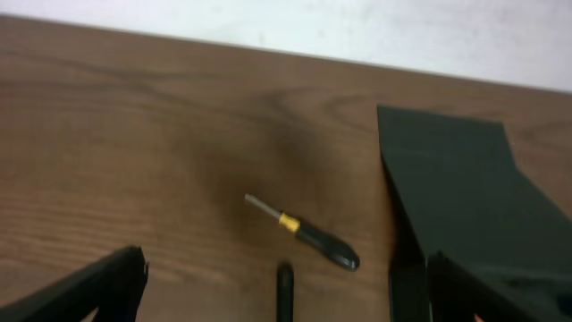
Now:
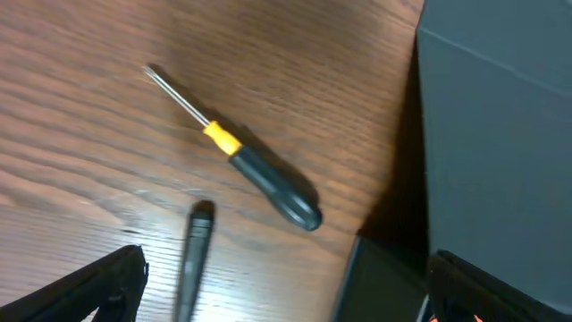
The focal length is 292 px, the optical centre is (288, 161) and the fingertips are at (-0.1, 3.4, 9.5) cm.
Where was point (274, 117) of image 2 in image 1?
[315, 209]
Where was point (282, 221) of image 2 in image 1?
[334, 268]
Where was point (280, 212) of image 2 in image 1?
[331, 260]
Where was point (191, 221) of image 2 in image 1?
[278, 277]
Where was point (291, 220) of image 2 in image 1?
[339, 264]
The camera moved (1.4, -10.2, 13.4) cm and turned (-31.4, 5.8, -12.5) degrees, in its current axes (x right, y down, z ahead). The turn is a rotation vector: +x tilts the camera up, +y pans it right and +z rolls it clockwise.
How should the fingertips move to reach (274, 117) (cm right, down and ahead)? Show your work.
In image 1: (315, 209)
Lens distortion: small
With the camera's turn undone = (315, 209) rotated by (31.4, -5.8, 12.5) degrees = (292, 46)
Parallax in y = 46 - 117 = -71 px
Pixels from centre = 46 - 161 = -115 px
Depth = (focal length × move down - pixels from centre × move ahead) / parallax = (292 × (-10.2) - (-115) × 13.4) / (-71) = (-2978.4 - (-1541)) / (-71) = -1437.4 / (-71) = 20.2 cm
Right of the camera = (x - centre x) × depth / focal length = (274 - 288) × 20.2 / 292 = -1.0 cm
Down from the camera = (y - centre y) × depth / focal length = (117 - 161) × 20.2 / 292 = -3.0 cm
From the fingertips = (right, down, depth) - fingertips = (-1.0, -3.0, 20.2) - (-0.1, 3.4, 9.5) = (-0.9, -6.4, 10.7) cm
Between the fingers? no
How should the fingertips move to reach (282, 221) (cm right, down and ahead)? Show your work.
In image 1: (334, 268)
Lens distortion: small
With the camera's turn undone = (334, 268) rotated by (31.4, -5.8, 12.5) degrees = (296, 108)
Parallax in y = 108 - 221 = -113 px
Pixels from centre = 108 - 161 = -53 px
Depth = (focal length × move down - pixels from centre × move ahead) / parallax = (292 × (-10.2) - (-53) × 13.4) / (-113) = (-2978.4 - (-710.2)) / (-113) = -2268.2 / (-113) = 20.1 cm
Right of the camera = (x - centre x) × depth / focal length = (282 - 288) × 20.1 / 292 = -0.4 cm
Down from the camera = (y - centre y) × depth / focal length = (221 - 161) × 20.1 / 292 = 4.1 cm
From the fingertips = (right, down, depth) - fingertips = (-0.4, 4.1, 20.1) - (-0.1, 3.4, 9.5) = (-0.3, 0.7, 10.6) cm
Between the fingers? no
